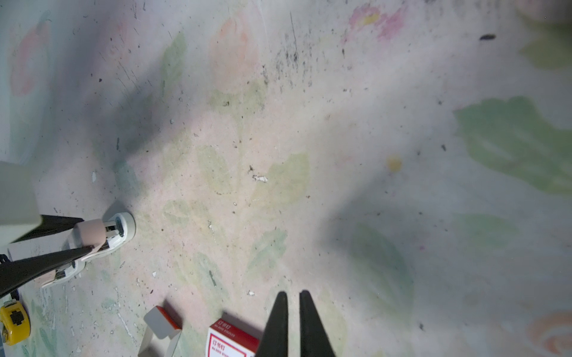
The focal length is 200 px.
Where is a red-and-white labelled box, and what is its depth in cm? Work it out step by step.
Position in the image: (230, 339)
Edge pixels: (207, 337), (256, 337)
Apparent size = 256 − 207 = 49 px
Actual size ≈ 3.6 cm
Depth = focal length × actual size ÷ apparent size = 200 × 3.6 ÷ 49 = 14.7 cm
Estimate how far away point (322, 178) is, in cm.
12.0
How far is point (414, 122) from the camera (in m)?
0.10
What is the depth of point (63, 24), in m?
0.24
